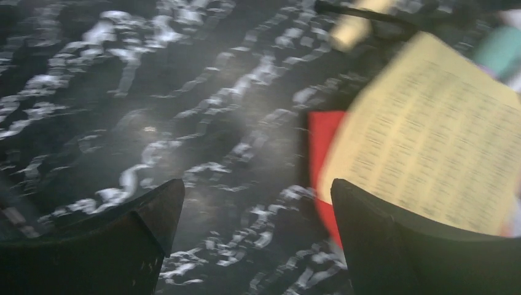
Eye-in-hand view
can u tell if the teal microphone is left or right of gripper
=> right
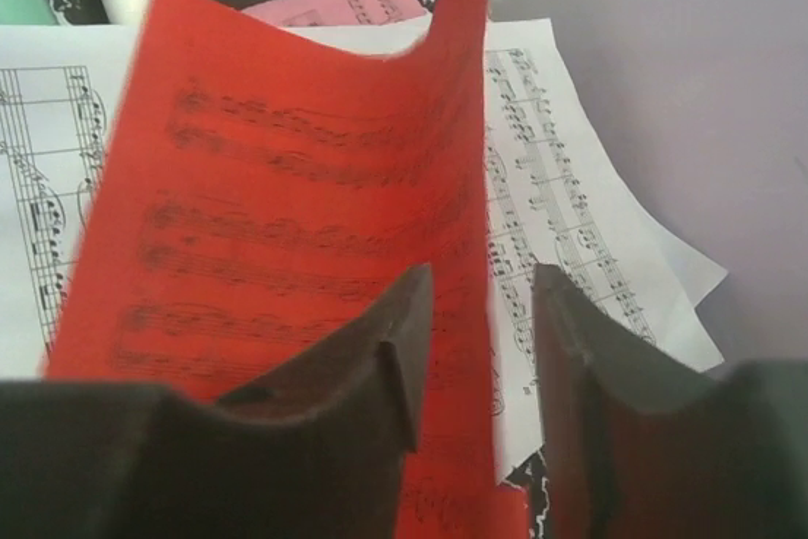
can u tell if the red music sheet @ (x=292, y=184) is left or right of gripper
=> left
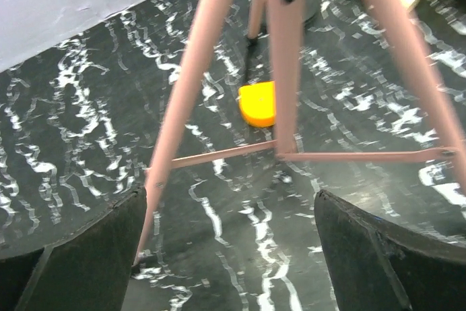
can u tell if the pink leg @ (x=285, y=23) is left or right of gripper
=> right
